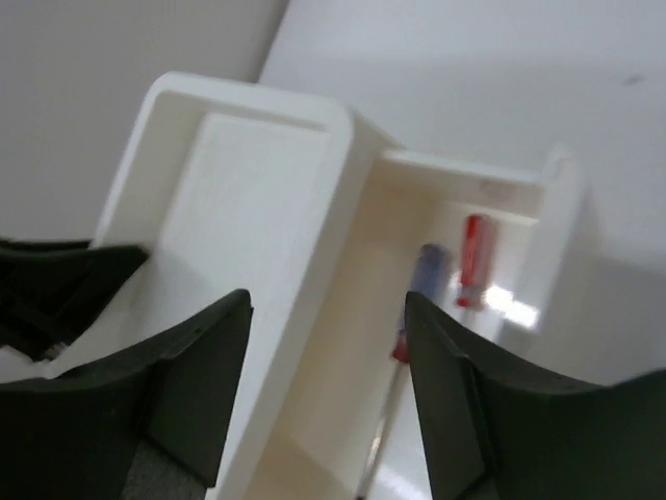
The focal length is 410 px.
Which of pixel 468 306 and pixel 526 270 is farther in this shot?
pixel 468 306

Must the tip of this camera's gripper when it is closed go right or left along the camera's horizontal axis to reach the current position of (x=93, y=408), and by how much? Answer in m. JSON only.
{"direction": "left", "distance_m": 0.028}

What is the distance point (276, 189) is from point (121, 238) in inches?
5.84

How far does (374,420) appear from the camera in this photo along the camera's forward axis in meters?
0.265

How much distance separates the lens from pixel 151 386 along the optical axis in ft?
0.235

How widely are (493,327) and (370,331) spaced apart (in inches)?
3.14

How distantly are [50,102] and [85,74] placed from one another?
62 millimetres

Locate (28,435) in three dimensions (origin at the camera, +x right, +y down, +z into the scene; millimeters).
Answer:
(-38, 23, 48)

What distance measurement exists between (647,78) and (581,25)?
90 mm

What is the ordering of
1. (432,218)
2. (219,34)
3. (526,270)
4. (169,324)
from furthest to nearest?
(219,34) > (169,324) > (432,218) > (526,270)

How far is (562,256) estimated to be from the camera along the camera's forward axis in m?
0.166

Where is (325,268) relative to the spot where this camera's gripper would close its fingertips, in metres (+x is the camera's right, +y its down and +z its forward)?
(-0.003, -0.008, 0.065)

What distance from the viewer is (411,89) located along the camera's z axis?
50.9cm

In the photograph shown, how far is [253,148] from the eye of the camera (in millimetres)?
270

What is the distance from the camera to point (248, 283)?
0.797 ft

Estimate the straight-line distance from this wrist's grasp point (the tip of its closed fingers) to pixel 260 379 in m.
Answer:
0.084

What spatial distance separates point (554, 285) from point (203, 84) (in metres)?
0.249

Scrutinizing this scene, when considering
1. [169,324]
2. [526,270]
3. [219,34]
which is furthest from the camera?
[219,34]

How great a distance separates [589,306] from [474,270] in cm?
17.2

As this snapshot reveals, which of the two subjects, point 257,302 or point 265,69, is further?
point 265,69

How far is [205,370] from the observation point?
98 millimetres

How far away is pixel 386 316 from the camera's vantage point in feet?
0.892

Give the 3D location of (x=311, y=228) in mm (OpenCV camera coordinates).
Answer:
(-16, -9, 209)

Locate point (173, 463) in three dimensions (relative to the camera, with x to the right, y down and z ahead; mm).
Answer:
(-34, 43, 81)

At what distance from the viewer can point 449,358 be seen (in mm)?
85

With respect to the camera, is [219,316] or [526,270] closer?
[219,316]

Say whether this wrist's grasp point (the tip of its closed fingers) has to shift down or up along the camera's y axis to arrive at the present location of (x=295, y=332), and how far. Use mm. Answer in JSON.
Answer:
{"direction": "down", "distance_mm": 25}
